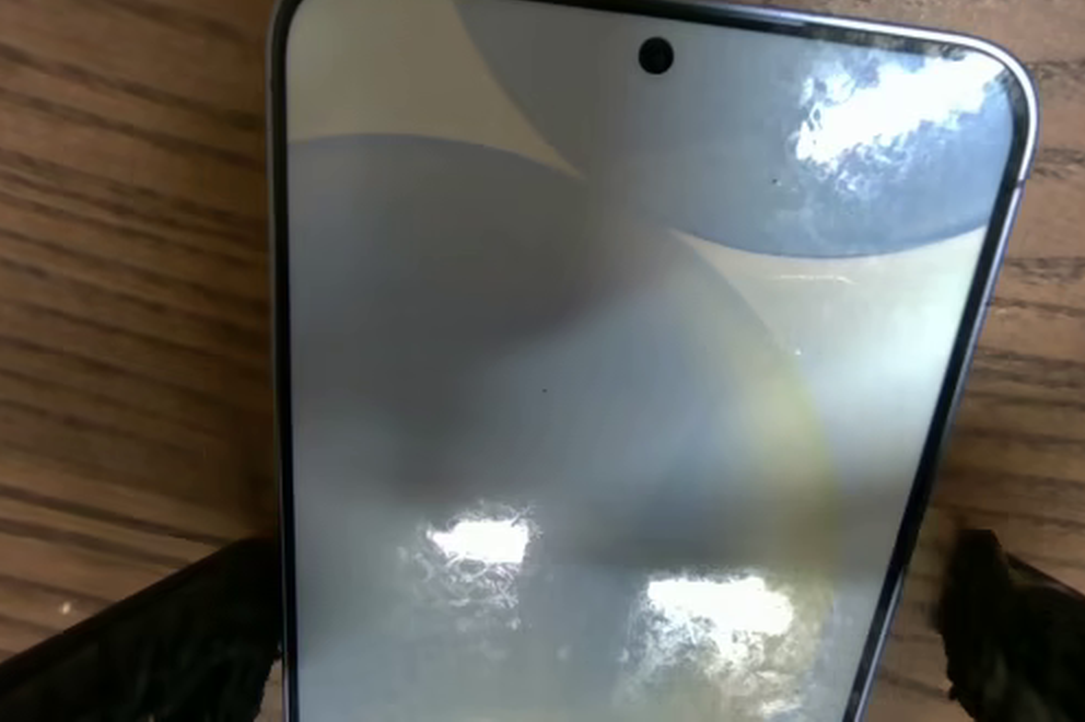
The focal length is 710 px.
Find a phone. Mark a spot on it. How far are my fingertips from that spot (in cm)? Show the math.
Where the fingertips would meet: at (618, 581), depth: about 9.5 cm
Phone: at (646, 204), depth: about 7.3 cm
Ahead = object depth - fingertip depth = 7.3 - 9.5 = -2.2 cm
Right of the fingertips: about 0.3 cm
Down from the fingertips: about -4.6 cm
Straight-line distance = sqrt(ahead^2 + right^2 + down^2) = sqrt((-2.2)^2 + 0.3^2 + (-4.6)^2) = 5.1 cm
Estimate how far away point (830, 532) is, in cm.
8.6
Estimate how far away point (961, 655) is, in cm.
9.8
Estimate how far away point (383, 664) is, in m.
0.093
